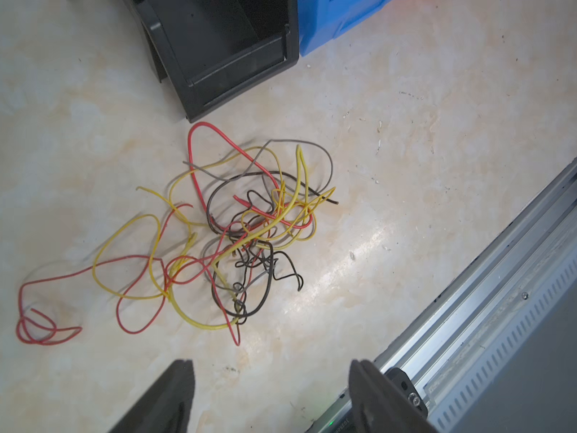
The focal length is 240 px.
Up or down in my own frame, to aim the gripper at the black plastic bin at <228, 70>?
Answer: up
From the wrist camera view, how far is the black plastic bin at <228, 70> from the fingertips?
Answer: 20.5 centimeters
